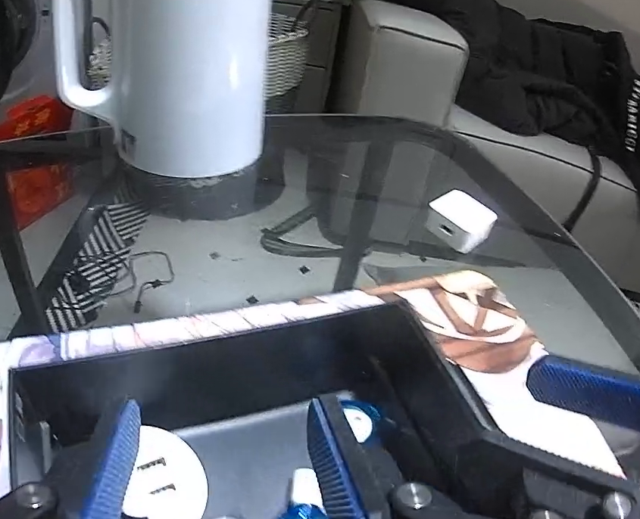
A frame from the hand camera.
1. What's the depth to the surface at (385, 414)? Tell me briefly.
It's roughly 0.227 m from the lens.
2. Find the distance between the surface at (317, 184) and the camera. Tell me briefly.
Maybe 0.429 m.
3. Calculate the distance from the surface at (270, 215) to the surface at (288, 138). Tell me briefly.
~0.150 m
